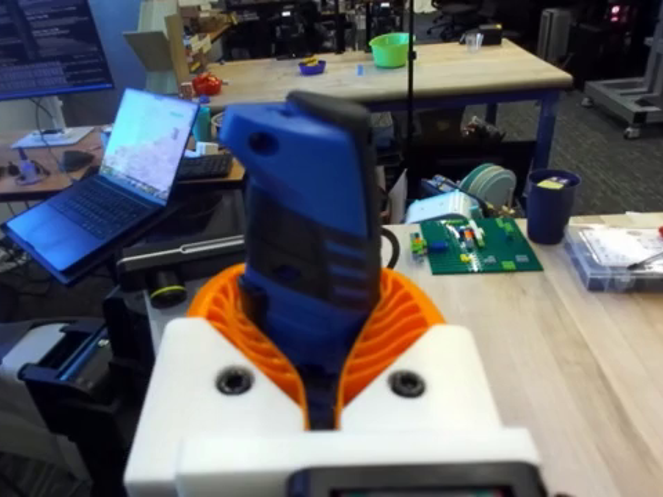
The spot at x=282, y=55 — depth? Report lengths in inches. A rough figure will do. The distance from the camera to the spot at x=282, y=55 is 111 inches.
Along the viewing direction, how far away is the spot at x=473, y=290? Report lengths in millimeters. In camera coordinates, the spot at x=473, y=290 has a depth of 709 millimeters.
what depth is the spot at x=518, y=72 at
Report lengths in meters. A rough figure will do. Looking through the camera, the spot at x=518, y=72 is about 2.06 meters away.
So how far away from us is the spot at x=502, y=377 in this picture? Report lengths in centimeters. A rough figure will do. Looking through the camera, the spot at x=502, y=377 is about 57 centimeters away.
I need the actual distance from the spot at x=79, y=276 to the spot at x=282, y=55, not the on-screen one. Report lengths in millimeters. The 3D distance between the spot at x=79, y=276 and the spot at x=282, y=55 comes to 2241 millimeters.
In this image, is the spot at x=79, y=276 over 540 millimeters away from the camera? yep
